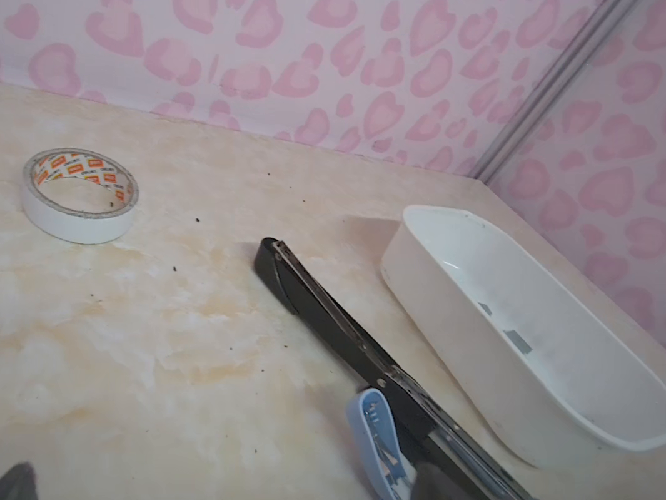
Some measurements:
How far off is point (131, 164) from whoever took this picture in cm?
Estimated at 39.0 centimetres.

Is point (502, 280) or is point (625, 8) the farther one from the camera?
Point (625, 8) is further away.

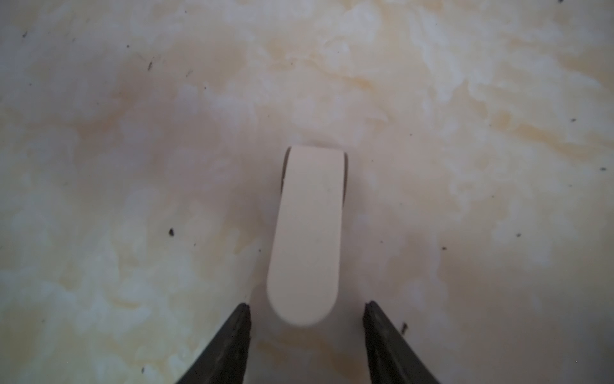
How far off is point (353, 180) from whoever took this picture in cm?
Estimated at 11.2 centimetres.

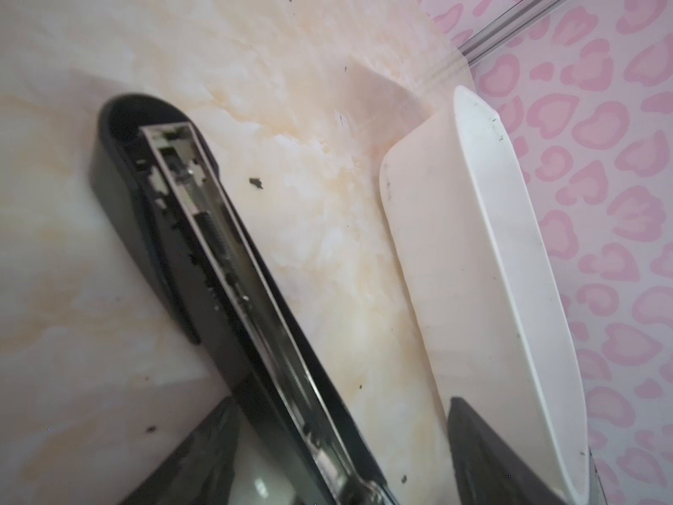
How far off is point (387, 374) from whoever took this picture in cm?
Estimated at 16.4 centimetres.

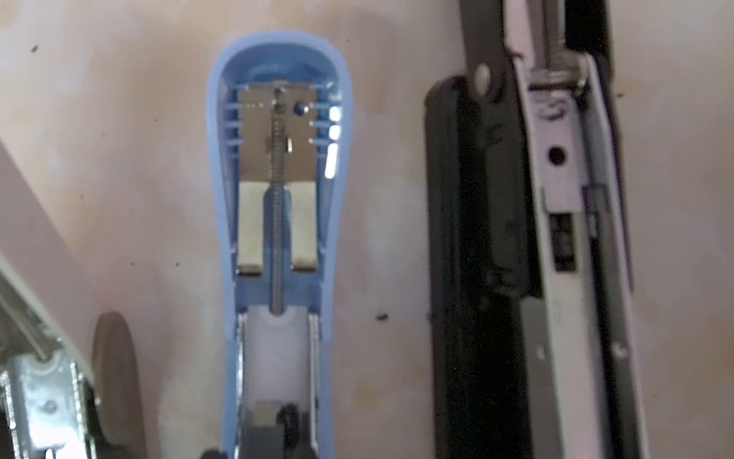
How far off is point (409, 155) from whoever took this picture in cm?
Estimated at 13.1 centimetres.

